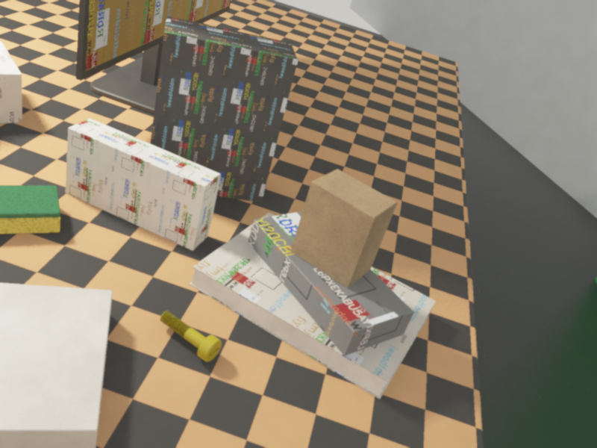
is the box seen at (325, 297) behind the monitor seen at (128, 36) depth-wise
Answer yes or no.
no
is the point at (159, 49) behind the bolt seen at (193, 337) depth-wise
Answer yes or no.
yes
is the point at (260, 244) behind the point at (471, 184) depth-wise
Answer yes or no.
no
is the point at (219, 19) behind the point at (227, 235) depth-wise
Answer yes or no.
yes
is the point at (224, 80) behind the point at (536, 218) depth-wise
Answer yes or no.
no
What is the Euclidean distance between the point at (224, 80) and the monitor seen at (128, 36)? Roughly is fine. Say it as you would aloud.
two hundred thirty millimetres
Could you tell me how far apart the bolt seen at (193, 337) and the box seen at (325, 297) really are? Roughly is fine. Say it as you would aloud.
one hundred thirty millimetres
